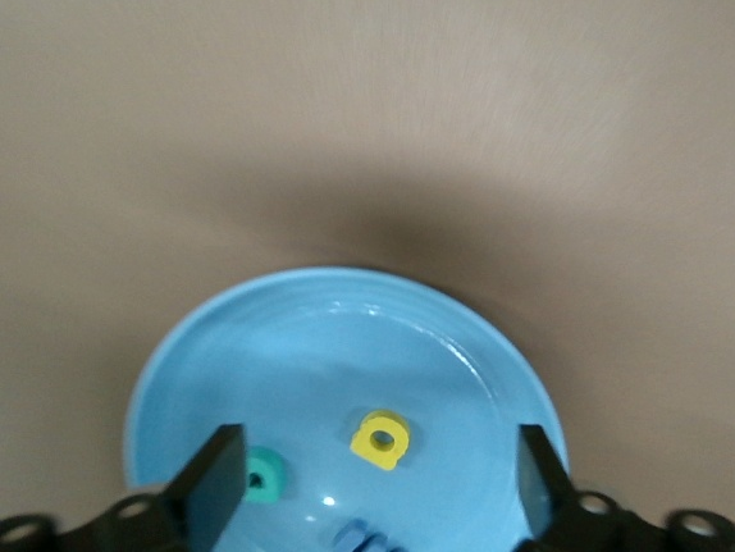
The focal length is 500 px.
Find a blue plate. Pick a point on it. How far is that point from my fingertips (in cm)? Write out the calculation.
Where the fingertips would meet: pixel (382, 437), depth: about 16.4 cm
Blue plate: pixel (297, 352), depth: about 22.9 cm
Ahead = object depth - fingertip depth = 22.9 - 16.4 = 6.5 cm
Right of the fingertips: about -4.3 cm
Down from the fingertips: about -1.5 cm
Straight-line distance = sqrt(ahead^2 + right^2 + down^2) = sqrt(6.5^2 + (-4.3)^2 + (-1.5)^2) = 7.9 cm
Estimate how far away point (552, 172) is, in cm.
21.2
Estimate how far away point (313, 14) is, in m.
0.20
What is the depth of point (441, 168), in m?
0.21
